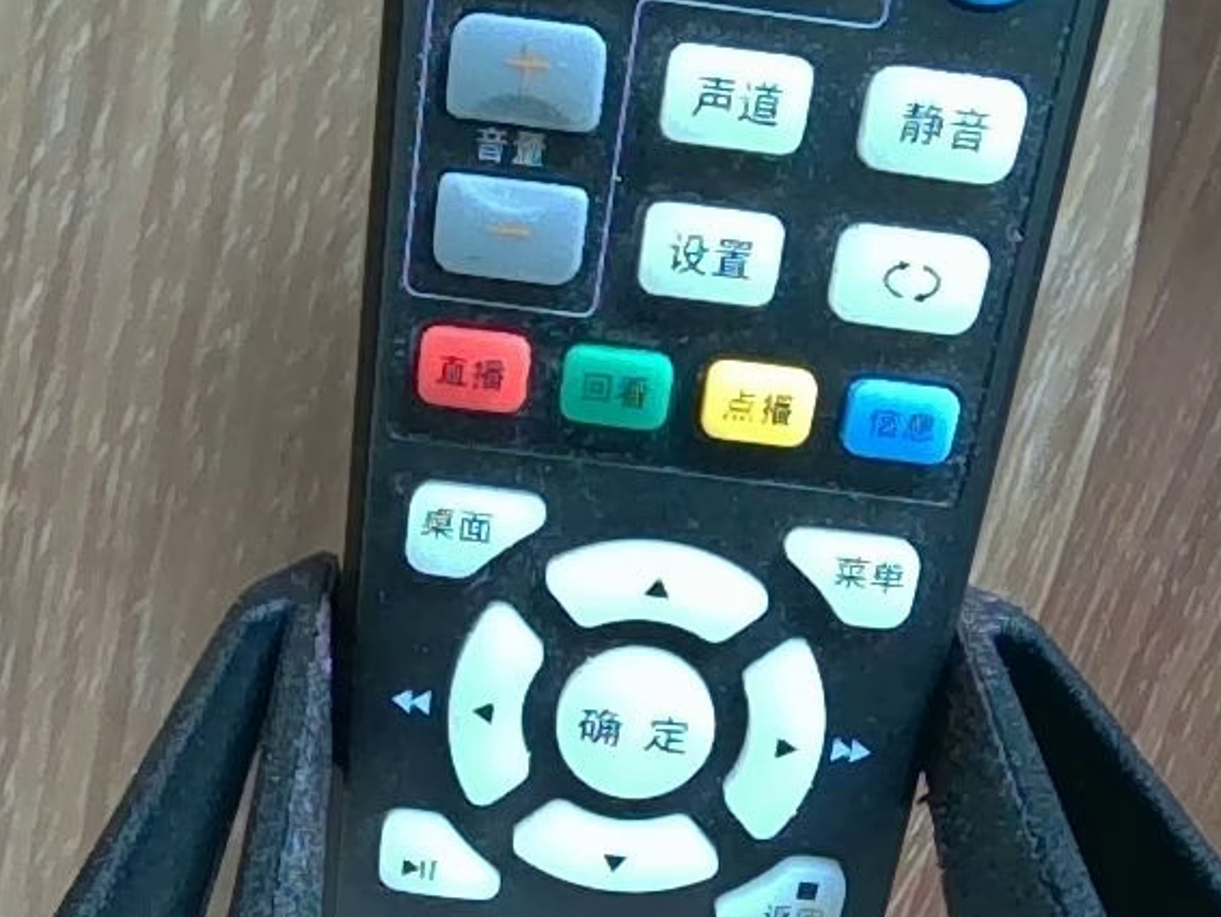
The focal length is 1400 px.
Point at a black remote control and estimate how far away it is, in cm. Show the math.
Location: (721, 262)
Edges: (343, 594), (950, 638)
Span in the image = √((950 - 343)² + (638 - 594)²) = 609 px
True span ≈ 4.6 cm
Distance = focal length · true span / span in the image = 1400 · 4.6 / 609 = 10.6 cm
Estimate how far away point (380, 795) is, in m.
0.113
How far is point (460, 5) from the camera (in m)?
0.095
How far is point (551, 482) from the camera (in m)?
0.104
